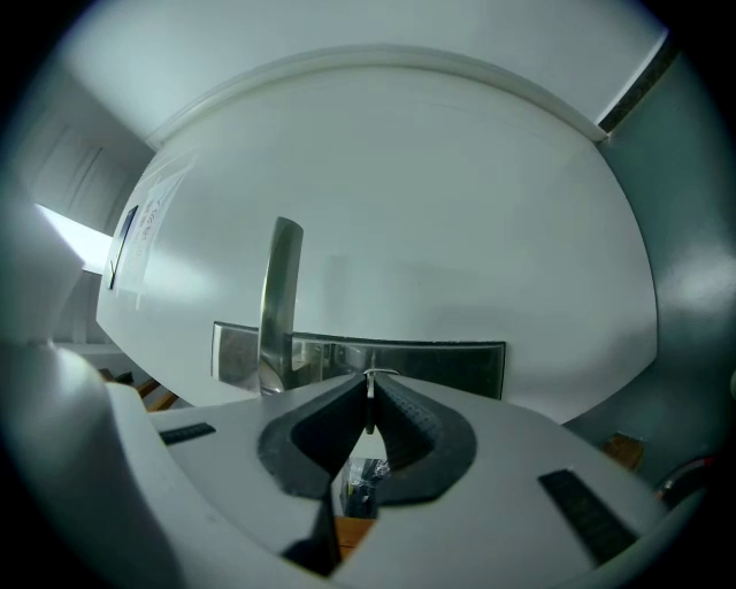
For this photo, is the key at column 370, row 397 or the point at column 483, row 379 closer to the camera? Reply in plain English.
The key at column 370, row 397 sits closer.
Tell me the distance from the camera to the point at column 455, row 362. Reply in plain English.
Approximately 15.8 centimetres.
What's the camera's distance to the point at column 465, row 341? Reply in plain English.
Maybe 16.5 centimetres.
Could you estimate how far the point at column 277, row 239 is from the camera? Reply in plain English.
11.8 centimetres.
